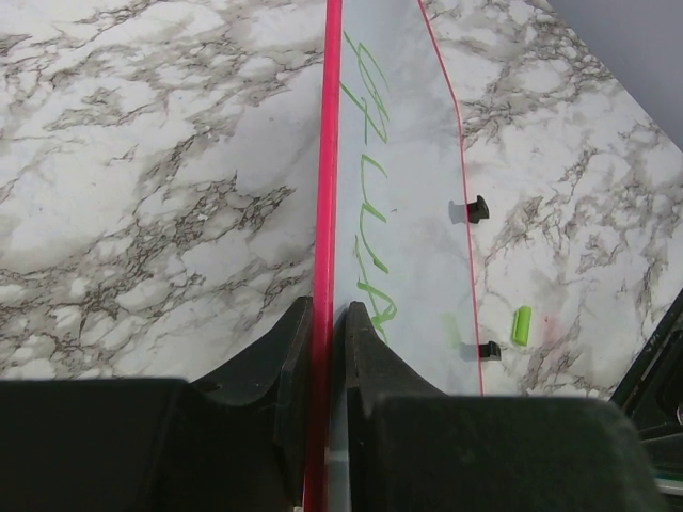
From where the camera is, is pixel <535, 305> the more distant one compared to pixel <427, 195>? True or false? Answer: True
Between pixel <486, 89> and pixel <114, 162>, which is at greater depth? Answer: Pixel <486, 89>, I'd say.
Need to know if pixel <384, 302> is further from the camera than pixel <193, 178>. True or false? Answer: False
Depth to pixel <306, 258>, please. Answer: Looks like 15.3 inches.
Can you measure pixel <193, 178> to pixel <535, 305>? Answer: About 14.7 inches.
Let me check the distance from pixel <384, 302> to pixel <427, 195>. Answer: Roughly 5.1 inches.
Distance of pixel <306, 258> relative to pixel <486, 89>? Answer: Best guess: 13.7 inches.
